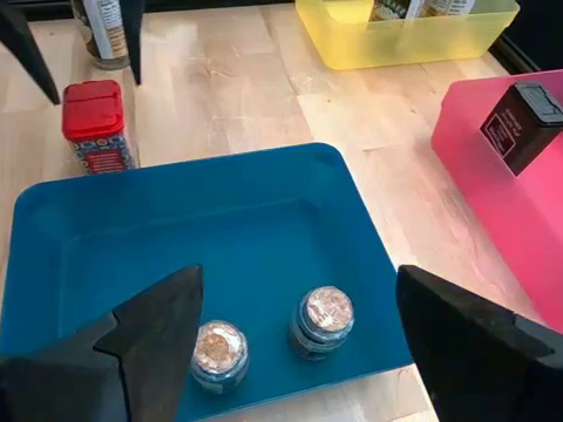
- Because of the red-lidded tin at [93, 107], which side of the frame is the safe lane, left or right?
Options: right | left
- right
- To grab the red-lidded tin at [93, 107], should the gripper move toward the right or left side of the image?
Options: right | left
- left
